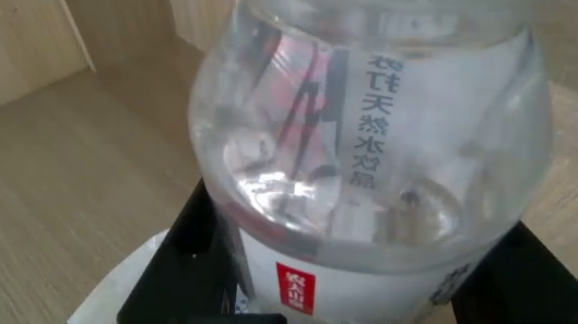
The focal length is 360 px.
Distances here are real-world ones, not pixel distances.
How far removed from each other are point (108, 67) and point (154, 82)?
0.079 metres

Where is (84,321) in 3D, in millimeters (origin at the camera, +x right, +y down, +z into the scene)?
(-143, 112, 254)

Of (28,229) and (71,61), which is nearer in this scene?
(28,229)

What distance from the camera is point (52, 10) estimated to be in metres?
0.454

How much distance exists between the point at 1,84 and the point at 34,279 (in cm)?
27.5

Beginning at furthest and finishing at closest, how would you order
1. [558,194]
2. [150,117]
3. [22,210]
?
[150,117]
[22,210]
[558,194]

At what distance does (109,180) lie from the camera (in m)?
0.407

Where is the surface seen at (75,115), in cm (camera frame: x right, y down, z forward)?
(-27.7, -6.2, 47.2)

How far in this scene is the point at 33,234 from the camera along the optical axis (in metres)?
0.363

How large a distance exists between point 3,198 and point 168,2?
345mm

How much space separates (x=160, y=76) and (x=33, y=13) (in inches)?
6.30

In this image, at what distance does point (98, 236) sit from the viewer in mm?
363

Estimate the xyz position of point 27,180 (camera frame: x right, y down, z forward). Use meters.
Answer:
(-0.290, 0.021, 0.404)

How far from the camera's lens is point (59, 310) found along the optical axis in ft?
1.041

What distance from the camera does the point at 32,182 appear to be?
403 millimetres

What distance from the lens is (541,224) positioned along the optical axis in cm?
33.1

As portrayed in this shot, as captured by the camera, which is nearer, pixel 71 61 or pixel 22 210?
pixel 22 210

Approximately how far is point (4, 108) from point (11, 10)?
0.419 ft

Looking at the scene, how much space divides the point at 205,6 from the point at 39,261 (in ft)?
1.162

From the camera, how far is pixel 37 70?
1.578 feet

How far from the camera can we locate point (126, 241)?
0.360 m

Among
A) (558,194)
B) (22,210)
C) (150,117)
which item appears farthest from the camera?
(150,117)

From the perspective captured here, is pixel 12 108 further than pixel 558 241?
Yes
